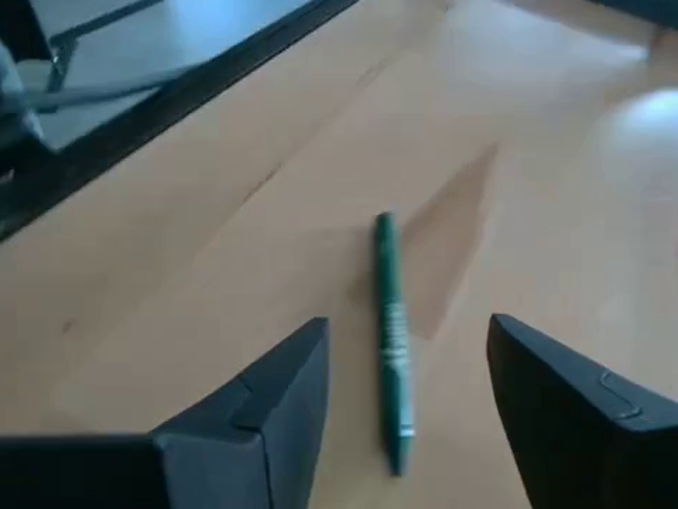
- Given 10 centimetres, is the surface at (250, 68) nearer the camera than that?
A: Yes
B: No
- B: No
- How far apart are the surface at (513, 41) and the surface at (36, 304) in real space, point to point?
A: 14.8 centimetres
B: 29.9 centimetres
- B: 29.9 centimetres
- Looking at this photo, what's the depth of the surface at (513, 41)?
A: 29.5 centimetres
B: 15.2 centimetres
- A: 29.5 centimetres
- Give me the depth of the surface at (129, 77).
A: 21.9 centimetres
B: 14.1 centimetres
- A: 21.9 centimetres
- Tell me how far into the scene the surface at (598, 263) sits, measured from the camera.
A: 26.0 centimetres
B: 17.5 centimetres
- B: 17.5 centimetres
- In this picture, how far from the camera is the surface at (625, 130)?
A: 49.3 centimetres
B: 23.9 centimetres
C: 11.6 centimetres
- B: 23.9 centimetres
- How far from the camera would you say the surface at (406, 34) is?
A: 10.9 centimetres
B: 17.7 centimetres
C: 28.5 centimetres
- C: 28.5 centimetres
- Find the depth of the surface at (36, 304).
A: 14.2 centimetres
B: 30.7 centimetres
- A: 14.2 centimetres
